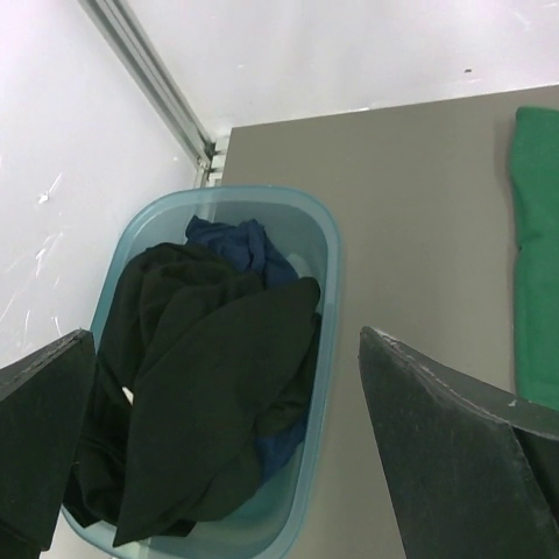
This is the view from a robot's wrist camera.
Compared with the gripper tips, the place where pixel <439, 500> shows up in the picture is lower.
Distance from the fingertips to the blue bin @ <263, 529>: 12.8 inches.
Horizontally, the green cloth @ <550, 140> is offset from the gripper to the right.
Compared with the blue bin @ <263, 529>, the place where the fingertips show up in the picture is higher.
